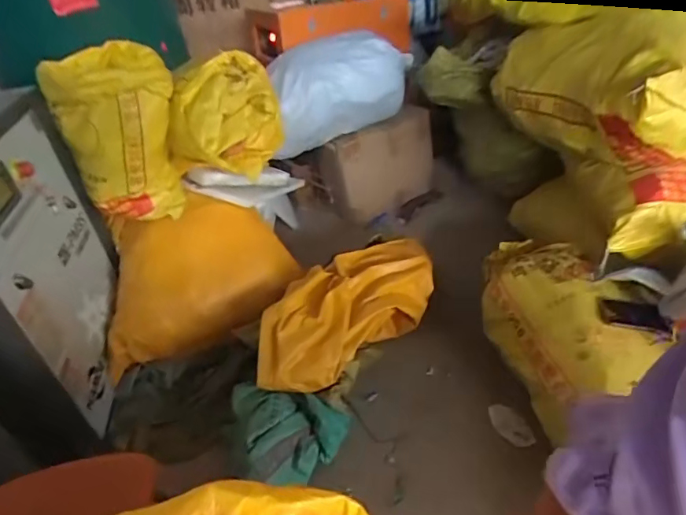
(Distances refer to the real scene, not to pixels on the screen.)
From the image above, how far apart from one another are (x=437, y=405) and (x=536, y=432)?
0.296 meters

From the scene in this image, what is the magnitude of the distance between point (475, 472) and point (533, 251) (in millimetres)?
633

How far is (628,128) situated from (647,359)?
1.754 feet

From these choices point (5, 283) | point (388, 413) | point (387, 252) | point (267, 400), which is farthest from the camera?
point (387, 252)

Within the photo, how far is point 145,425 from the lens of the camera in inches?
53.90

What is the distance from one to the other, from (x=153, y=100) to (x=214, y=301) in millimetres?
640

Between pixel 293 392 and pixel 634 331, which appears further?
pixel 293 392

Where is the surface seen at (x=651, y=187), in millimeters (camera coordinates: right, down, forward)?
(827, -189, 1282)

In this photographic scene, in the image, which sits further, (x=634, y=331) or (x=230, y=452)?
(x=230, y=452)

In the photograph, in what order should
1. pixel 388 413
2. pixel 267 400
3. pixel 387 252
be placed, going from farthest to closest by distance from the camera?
pixel 387 252 → pixel 388 413 → pixel 267 400

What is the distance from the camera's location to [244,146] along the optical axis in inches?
56.94

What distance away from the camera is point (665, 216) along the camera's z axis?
1.150 meters

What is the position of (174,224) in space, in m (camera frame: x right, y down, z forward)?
(-0.546, -0.106, 1.547)

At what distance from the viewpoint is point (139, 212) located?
1.512m

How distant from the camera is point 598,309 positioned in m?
1.152

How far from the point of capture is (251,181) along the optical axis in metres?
1.662

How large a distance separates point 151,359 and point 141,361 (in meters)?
0.029

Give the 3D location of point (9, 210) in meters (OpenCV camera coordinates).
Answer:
(-0.801, -0.112, 1.148)

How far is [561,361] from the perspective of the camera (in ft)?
3.583

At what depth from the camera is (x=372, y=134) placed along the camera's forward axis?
179.0 cm

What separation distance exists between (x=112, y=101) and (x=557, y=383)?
135.9 cm

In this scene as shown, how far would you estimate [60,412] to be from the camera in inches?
43.83
